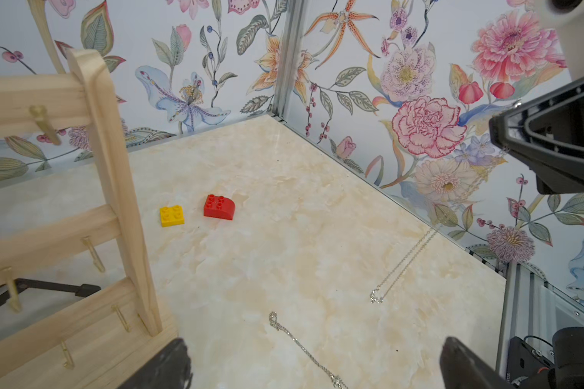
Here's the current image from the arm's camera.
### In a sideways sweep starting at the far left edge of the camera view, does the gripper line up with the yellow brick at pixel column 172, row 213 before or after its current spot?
before

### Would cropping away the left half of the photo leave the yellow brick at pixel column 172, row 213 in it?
no

